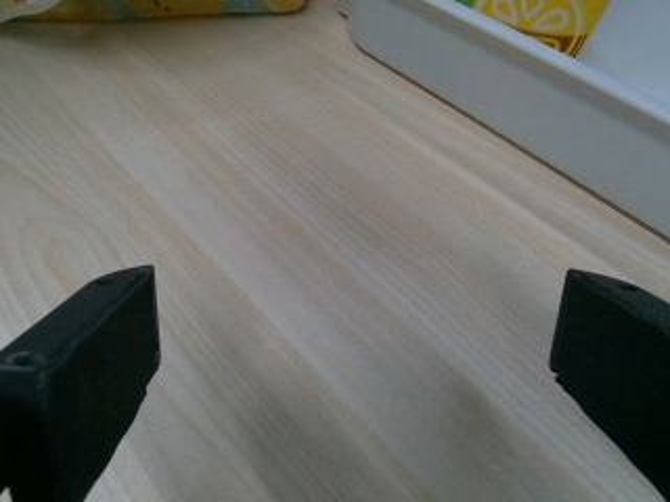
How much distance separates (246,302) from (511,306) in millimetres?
78

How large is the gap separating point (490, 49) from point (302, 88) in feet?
0.232

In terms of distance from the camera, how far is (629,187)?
139 millimetres

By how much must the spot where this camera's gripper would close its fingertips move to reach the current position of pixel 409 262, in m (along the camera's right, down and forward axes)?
(0.020, -0.003, 0.029)

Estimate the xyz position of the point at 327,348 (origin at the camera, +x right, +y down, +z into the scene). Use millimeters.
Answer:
(-2, 27, 128)

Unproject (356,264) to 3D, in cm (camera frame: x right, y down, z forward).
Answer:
(0.7, 0.4, 14.1)

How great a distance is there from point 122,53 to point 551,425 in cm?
20.8

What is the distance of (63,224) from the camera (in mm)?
149

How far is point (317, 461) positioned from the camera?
115 millimetres

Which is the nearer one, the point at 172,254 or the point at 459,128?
the point at 172,254

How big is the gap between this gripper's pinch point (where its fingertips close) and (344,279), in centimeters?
2.6

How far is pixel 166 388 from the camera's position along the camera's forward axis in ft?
0.403

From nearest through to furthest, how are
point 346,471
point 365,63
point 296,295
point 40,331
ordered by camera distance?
point 40,331
point 346,471
point 296,295
point 365,63

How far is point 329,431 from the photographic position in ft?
0.387

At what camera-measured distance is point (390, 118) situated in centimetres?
17.0

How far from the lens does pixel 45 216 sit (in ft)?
0.493

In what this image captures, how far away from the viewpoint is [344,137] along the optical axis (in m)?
0.166

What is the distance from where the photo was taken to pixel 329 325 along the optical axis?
0.432 feet

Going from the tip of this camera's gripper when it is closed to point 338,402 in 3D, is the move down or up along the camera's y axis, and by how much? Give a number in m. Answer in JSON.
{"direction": "down", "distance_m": 0.034}

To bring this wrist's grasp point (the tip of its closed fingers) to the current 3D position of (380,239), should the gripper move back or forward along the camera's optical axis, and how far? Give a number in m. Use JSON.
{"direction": "forward", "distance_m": 0.032}

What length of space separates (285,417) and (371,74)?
13.2 centimetres

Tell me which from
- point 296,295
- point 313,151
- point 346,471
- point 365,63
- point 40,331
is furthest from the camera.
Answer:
point 365,63

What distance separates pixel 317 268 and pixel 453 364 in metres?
0.048

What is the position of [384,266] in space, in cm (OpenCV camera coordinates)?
(1.5, 0.5, 14.1)

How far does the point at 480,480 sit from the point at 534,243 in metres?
0.071

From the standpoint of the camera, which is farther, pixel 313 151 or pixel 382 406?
pixel 313 151

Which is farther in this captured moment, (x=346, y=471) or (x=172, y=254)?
(x=172, y=254)
